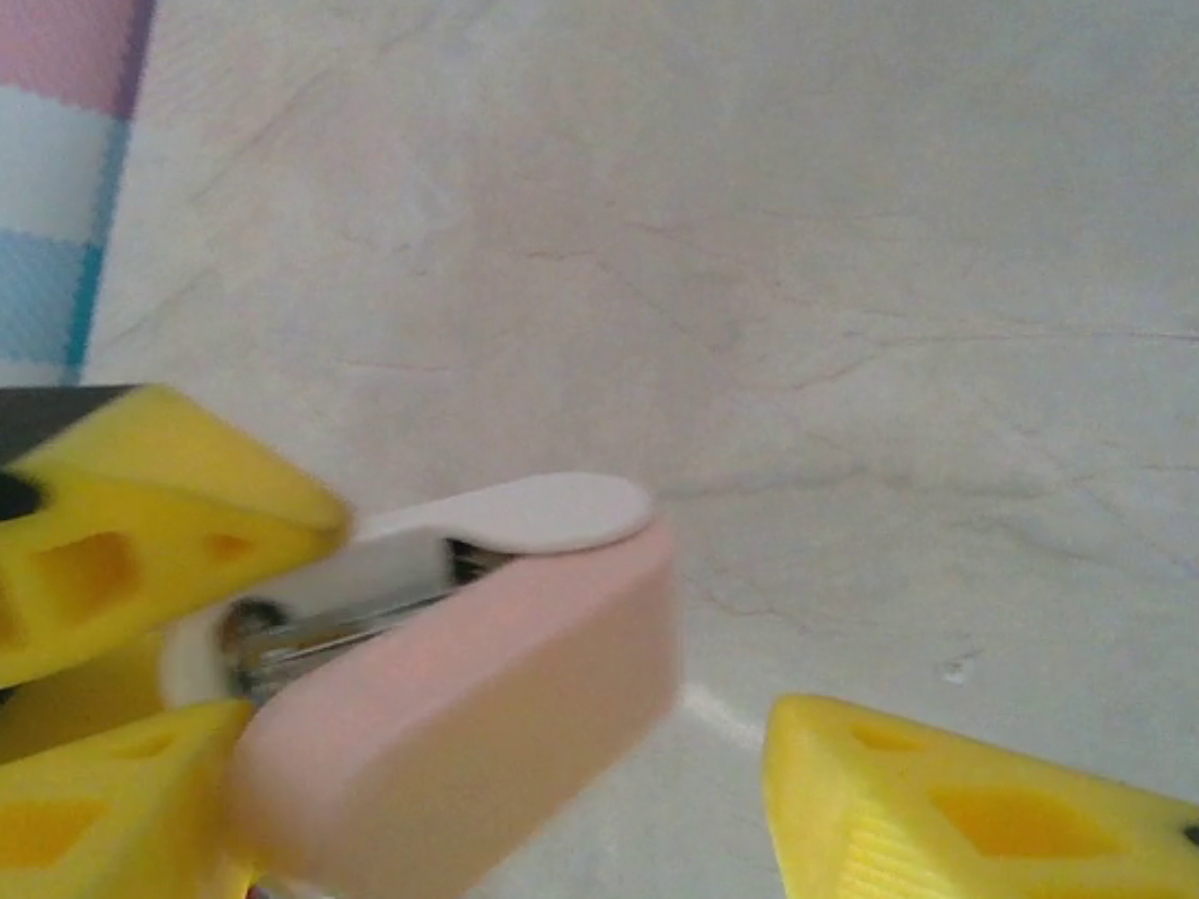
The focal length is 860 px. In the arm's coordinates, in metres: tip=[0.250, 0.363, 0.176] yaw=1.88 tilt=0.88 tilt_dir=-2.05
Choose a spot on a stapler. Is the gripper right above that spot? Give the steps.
Stapler: pixel (462, 711)
Going straight down, the gripper lands at: (508, 742)
Error right in the picture ≈ 0.001 m
Error up in the picture ≈ 0.005 m
Picture right, in the arm's axes = (cos(yaw), sin(yaw)) = (cos(1.88), sin(1.88)) = (-0.304, 0.953)
Picture up, in the arm's axes = (-sin(yaw), cos(yaw)) = (-0.953, -0.304)
Move = error right * picture right + error up * picture up = 0.001 * (-0.304, 0.953) + 0.005 * (-0.953, -0.304) = (-0.005, -0.001) m
Goal = tip + move = (0.250, 0.363) + (-0.005, -0.001) = (0.245, 0.362) m
Distance to move = sqrt((-0.005)^2 + (-0.001)^2) = 0.005 m
Lined up (within 0.02 m)? 0.005 < 0.02, so yes
